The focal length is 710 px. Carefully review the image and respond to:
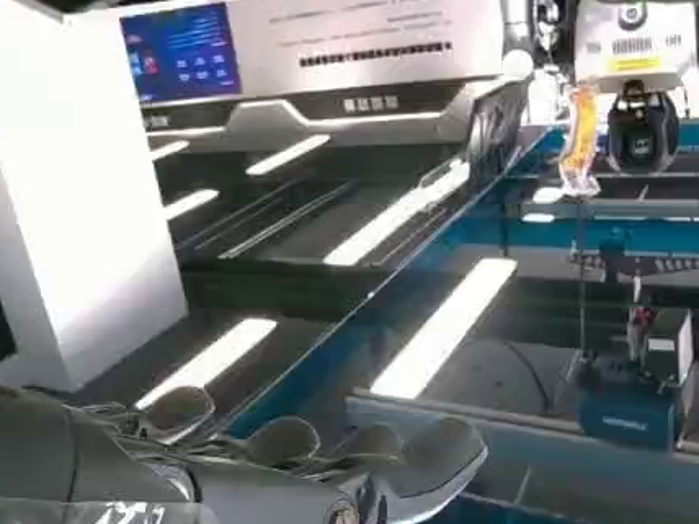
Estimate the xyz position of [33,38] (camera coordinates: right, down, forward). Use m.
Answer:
(-1.537, -1.090, 3.319)

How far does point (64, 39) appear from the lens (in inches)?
136.26

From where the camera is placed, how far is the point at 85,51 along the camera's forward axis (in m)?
3.583

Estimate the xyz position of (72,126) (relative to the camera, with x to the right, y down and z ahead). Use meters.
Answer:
(-1.442, -0.707, 3.577)

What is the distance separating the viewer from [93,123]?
12.080 feet

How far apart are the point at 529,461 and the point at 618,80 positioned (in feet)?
4.711

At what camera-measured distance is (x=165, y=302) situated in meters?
4.298

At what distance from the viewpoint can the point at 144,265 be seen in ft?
13.513

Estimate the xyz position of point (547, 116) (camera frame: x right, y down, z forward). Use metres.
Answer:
(1.688, -1.248, 6.198)

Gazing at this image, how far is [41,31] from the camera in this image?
335.0 centimetres

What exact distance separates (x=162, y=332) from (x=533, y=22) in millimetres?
3041

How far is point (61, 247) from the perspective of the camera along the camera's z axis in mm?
3605

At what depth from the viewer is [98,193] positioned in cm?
378.1

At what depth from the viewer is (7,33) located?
3198 millimetres

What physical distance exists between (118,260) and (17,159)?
84.0 cm
